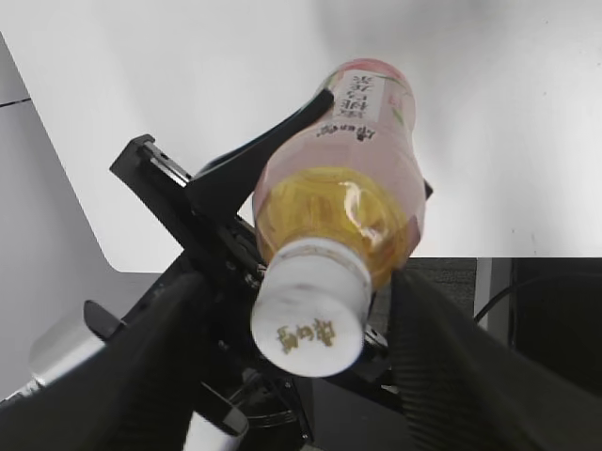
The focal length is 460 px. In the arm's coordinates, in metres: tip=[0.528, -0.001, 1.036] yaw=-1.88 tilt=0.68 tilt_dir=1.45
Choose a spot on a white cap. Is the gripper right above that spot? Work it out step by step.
White cap: pixel (310, 310)
Where the gripper would land: (298, 305)
Gap right in the image ≈ 0.008 m
Gap up in the image ≈ 0.008 m
Image right, in the arm's axes = (cos(yaw), sin(yaw)) = (cos(-1.88), sin(-1.88)) = (-0.304, -0.953)
Image up, in the arm's axes = (-sin(yaw), cos(yaw)) = (0.953, -0.304)
Move = gap right * image right + gap up * image up = 0.008 * (-0.304, -0.953) + 0.008 * (0.953, -0.304) = (0.005, -0.010) m
Target = tip + move = (0.528, -0.001) + (0.005, -0.010) = (0.533, -0.011) m
Distance to move = sqrt(0.005^2 + (-0.010)^2) = 0.011 m
Lined up (within 0.02 m)? 0.011 < 0.02, so yes
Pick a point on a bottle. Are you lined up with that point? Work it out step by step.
Bottle: pixel (340, 197)
Where the gripper would land: (298, 305)
Gap right in the image ≈ -0.006 m, after correcting for the viewing angle (in raw pixels, the point is right of the landing spot)
Gap up in the image ≈ 0.017 m
Image right, in the arm's axes = (cos(yaw), sin(yaw)) = (cos(-1.88), sin(-1.88)) = (-0.304, -0.953)
Image up, in the arm's axes = (-sin(yaw), cos(yaw)) = (0.953, -0.304)
Move = gap right * image right + gap up * image up = -0.006 * (-0.304, -0.953) + 0.017 * (0.953, -0.304) = (0.018, 0.001) m
Target = tip + move = (0.528, -0.001) + (0.018, 0.001) = (0.546, 0.000) m
Distance to move = sqrt(0.018^2 + 0.001^2) = 0.018 m
Lined up (within 0.02 m)? 0.018 < 0.02, so yes
